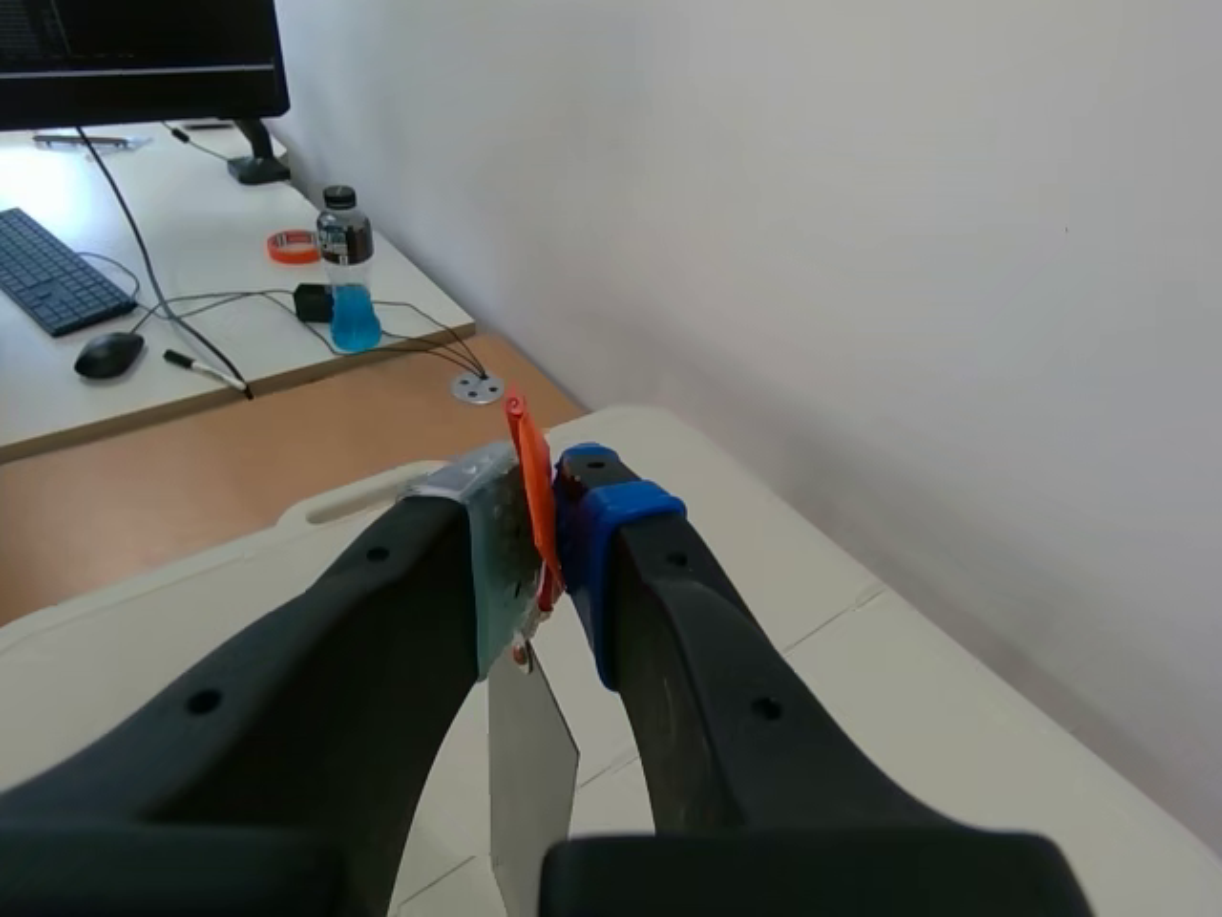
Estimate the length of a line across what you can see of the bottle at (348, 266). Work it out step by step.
Actual size: about 22.9 cm
Opposite edges: (339, 185), (358, 350)
Size in pixels = sqrt((358 - 339)^2 + (350 - 185)^2) = 166 px
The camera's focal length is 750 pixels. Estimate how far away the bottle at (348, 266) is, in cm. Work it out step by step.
Depth = focal length * actual size / size in pixels = 750 * 22.9 / 166 = 103.5 cm
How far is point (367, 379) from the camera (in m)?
1.037
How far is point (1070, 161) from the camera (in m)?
0.479
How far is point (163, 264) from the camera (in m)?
1.185
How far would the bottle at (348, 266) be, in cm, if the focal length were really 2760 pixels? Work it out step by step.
Depth = focal length * actual size / size in pixels = 2760 * 22.9 / 166 = 380.7 cm
